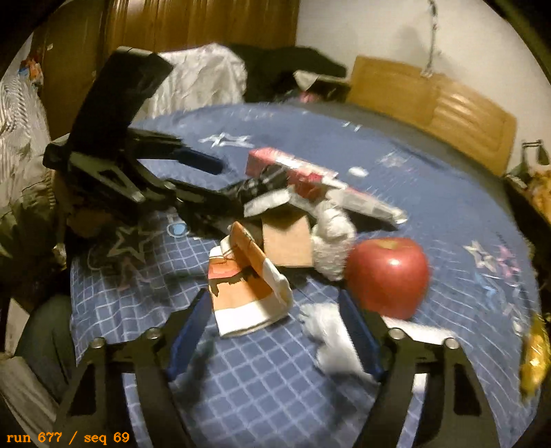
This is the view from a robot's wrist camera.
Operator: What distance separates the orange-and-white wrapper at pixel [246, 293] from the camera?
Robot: 15.6 centimetres
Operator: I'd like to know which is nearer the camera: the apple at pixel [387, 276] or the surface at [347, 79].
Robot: the apple at pixel [387, 276]
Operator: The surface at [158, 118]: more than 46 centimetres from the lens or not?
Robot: yes
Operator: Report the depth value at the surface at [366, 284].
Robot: 14.1 centimetres
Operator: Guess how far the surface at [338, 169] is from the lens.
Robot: 39.1 centimetres
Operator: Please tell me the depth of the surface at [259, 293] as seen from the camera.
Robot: 15.7 centimetres
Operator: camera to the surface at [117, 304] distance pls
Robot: 13.6 centimetres
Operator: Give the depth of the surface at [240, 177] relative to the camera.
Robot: 31.7 centimetres
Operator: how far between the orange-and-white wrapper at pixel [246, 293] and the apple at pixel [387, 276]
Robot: 10.4 centimetres
